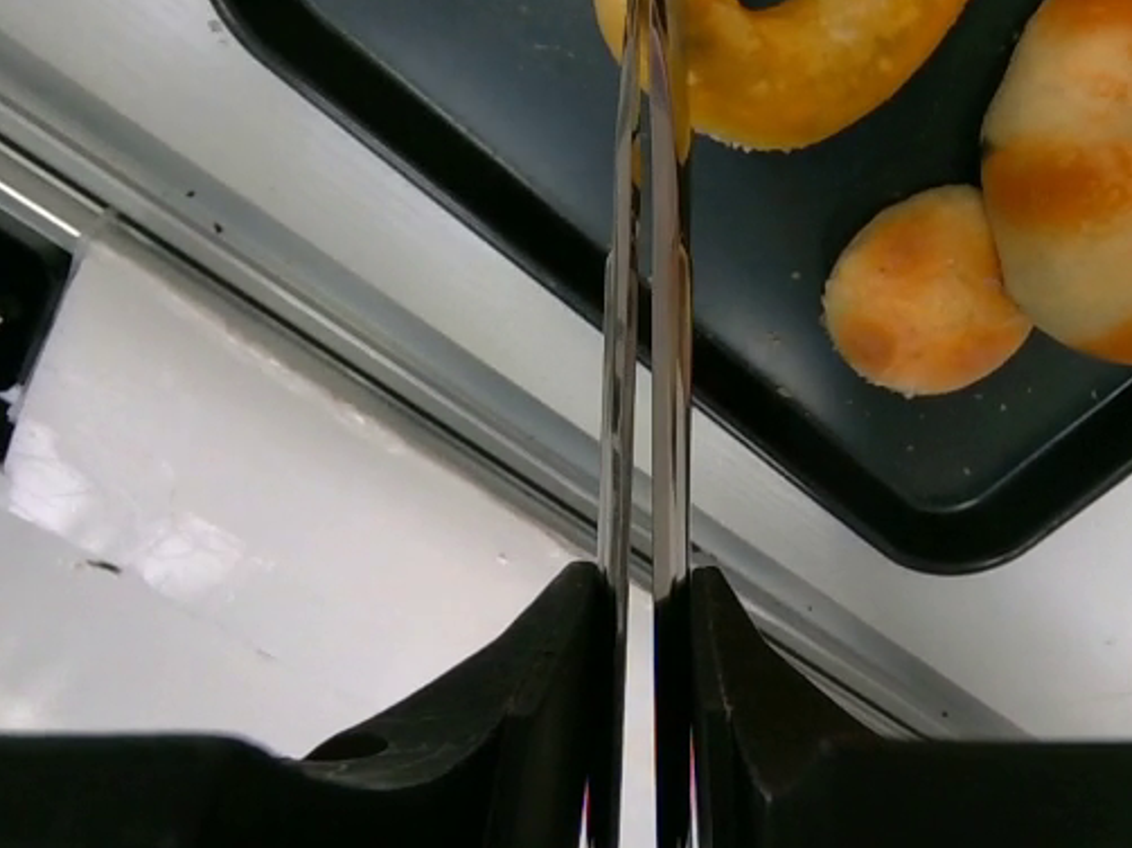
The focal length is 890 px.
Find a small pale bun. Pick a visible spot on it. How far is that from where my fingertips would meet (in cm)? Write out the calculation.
Where the fingertips would meet: at (643, 583), depth ≈ 14.9 cm
Small pale bun: at (921, 319), depth ≈ 27.4 cm
Ahead = object depth − fingertip depth = 27.4 − 14.9 = 12.5 cm
Right of the fingertips ≈ 8.1 cm
Down from the fingertips ≈ -6.6 cm
Straight-line distance = √(ahead² + right² + down²) = √(12.5² + 8.1² + (-6.6)²) = 16.3 cm
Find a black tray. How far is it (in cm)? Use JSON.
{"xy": [456, 48], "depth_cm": 27.6}
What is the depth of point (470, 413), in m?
0.347
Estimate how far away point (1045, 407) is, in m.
0.327
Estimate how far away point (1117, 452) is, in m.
0.315
